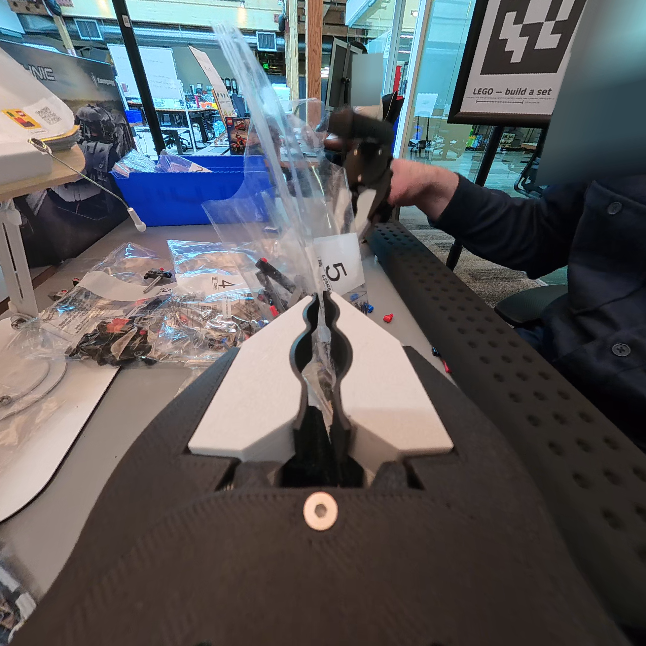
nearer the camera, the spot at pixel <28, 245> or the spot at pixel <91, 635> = The spot at pixel <91, 635>
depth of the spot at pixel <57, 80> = 42.7 cm
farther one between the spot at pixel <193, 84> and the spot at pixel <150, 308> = The spot at pixel <193, 84>
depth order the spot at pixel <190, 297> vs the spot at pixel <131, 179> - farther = The spot at pixel <131, 179>
